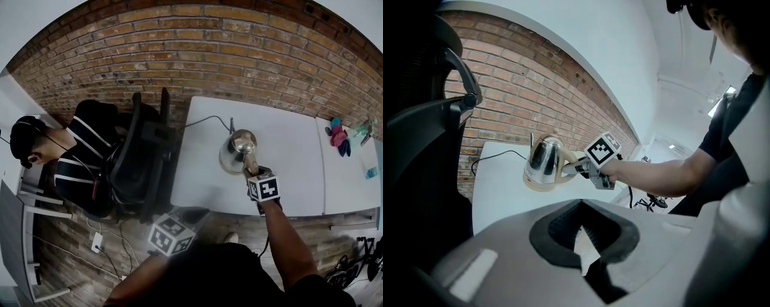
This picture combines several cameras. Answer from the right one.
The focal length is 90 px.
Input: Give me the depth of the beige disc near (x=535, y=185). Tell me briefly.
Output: About 31.3 cm from the camera.
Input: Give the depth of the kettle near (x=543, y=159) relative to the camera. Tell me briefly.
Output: Maybe 29.8 cm.
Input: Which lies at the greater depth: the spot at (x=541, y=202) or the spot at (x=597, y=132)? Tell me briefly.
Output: That would be the spot at (x=597, y=132).
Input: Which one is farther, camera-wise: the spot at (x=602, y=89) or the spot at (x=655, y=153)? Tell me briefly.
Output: Probably the spot at (x=655, y=153).
